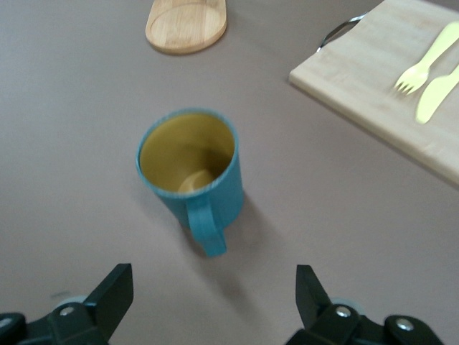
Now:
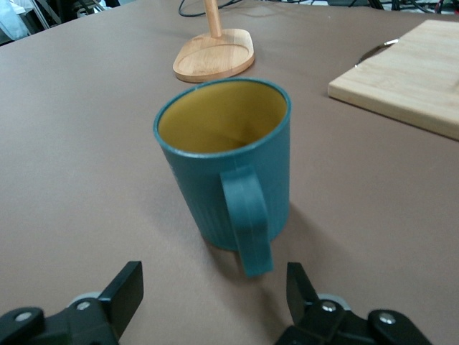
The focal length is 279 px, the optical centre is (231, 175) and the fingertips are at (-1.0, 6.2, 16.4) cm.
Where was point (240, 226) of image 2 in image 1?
[199, 239]
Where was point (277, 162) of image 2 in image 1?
[228, 188]
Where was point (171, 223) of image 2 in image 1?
[154, 208]
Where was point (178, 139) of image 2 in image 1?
[155, 169]
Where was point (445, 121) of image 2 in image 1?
[374, 123]
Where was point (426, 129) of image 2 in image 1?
[361, 127]
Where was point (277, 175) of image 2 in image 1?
[229, 193]
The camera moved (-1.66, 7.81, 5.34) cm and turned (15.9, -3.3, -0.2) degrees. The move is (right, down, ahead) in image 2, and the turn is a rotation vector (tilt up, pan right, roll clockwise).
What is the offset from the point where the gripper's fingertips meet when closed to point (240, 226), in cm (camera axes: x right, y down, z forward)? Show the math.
In image 1: (199, 239)
Lens distortion: small
Corrected for the turn = (199, 239) rotated by (-15.9, 3.3, 0.2) degrees = (212, 328)
Parallax in y = 328 - 226 = 102 px
Pixels from centre = 328 - 175 = 153 px
Depth = (focal length * move down - pixels from centre * move ahead) / parallax = (279 * 7.81 - 153 * 5.34) / 102 = (2178.99 - 817.02) / 102 = 1361.97 / 102 = 13.4 cm
Right of the camera = (x - centre x) * depth / focal length = (240 - 231) * 13.4 / 279 = 0.4 cm
Down from the camera = (y - centre y) * depth / focal length = (226 - 175) * 13.4 / 279 = 2.4 cm
From the fingertips = (right, down, depth) - fingertips = (0.4, 2.4, 13.4) - (-1.0, 6.2, 16.4) = (1.4, -3.8, -3.0) cm
Between the fingers? no
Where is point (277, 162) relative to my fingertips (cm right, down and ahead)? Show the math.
In image 1: (228, 188)
Lens distortion: small
Corrected for the turn = (228, 188) rotated by (-15.9, 3.3, 0.2) degrees = (244, 269)
Parallax in y = 269 - 162 = 107 px
Pixels from centre = 269 - 175 = 94 px
Depth = (focal length * move down - pixels from centre * move ahead) / parallax = (279 * 7.81 - 94 * 5.34) / 107 = (2178.99 - 501.96) / 107 = 1677.03 / 107 = 15.7 cm
Right of the camera = (x - centre x) * depth / focal length = (277 - 231) * 15.7 / 279 = 2.6 cm
Down from the camera = (y - centre y) * depth / focal length = (162 - 175) * 15.7 / 279 = -0.7 cm
From the fingertips = (right, down, depth) - fingertips = (2.6, -0.7, 15.7) - (-1.0, 6.2, 16.4) = (3.6, -6.9, -0.7) cm
Between the fingers? no
